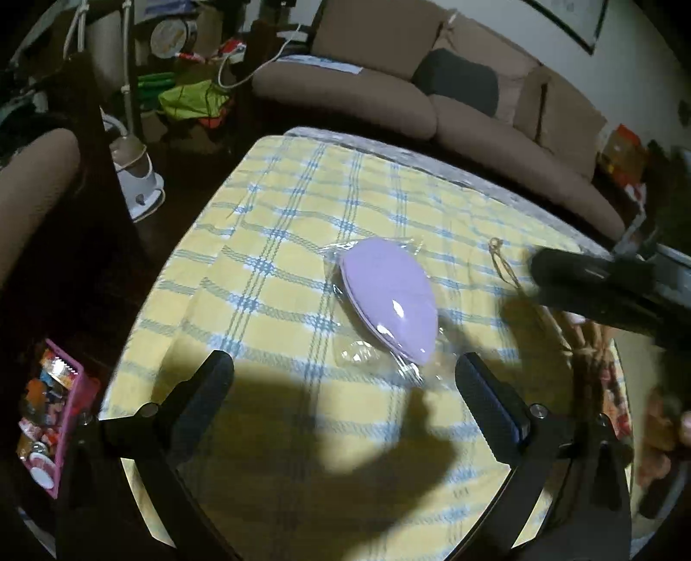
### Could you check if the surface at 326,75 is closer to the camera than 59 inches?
yes

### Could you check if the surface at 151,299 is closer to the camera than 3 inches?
no

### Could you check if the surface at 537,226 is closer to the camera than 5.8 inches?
no

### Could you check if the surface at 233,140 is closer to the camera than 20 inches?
no

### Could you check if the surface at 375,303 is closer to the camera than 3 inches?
no

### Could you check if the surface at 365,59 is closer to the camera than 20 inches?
no

